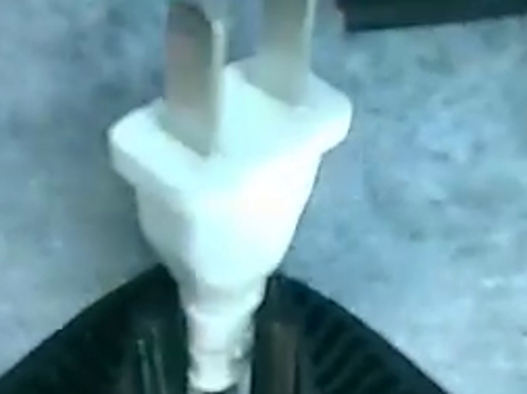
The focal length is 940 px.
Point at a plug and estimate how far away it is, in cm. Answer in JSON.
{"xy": [217, 159], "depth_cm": 9.1}
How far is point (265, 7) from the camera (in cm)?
9.4
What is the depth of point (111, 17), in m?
0.102
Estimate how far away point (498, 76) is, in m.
0.100
